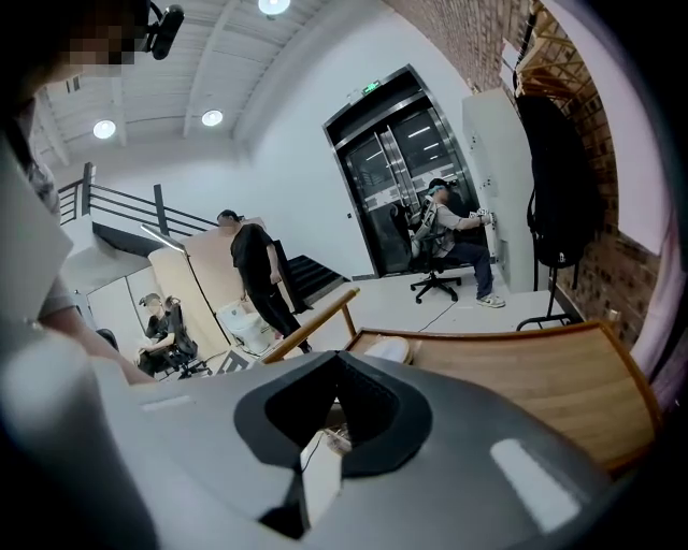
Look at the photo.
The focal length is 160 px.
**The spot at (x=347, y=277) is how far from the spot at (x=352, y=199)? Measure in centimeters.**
As the crow flies, the spot at (x=352, y=199) to the spot at (x=347, y=277) is 162.0 cm.

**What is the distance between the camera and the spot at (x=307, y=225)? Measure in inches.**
From the viewpoint of this photo, the spot at (x=307, y=225) is 141.0 in away.

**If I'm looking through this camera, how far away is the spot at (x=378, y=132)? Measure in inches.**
The spot at (x=378, y=132) has a depth from the camera of 87.6 in.

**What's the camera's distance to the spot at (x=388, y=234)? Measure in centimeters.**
The estimated depth of the spot at (x=388, y=234) from the camera is 283.9 cm.

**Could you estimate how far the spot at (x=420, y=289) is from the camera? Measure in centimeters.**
The depth of the spot at (x=420, y=289) is 203.9 cm.

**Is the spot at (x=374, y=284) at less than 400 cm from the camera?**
yes

